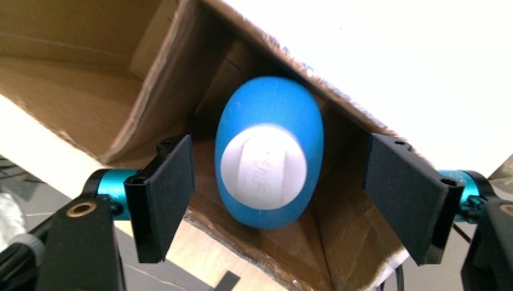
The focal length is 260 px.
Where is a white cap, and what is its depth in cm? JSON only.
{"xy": [263, 159], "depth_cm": 9.5}
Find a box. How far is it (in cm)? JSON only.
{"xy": [125, 72], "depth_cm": 27.3}
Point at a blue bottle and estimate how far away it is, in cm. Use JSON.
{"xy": [270, 140], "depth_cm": 9.4}
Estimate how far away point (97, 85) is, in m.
0.203
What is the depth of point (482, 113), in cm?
26.7
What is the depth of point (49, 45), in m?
0.180
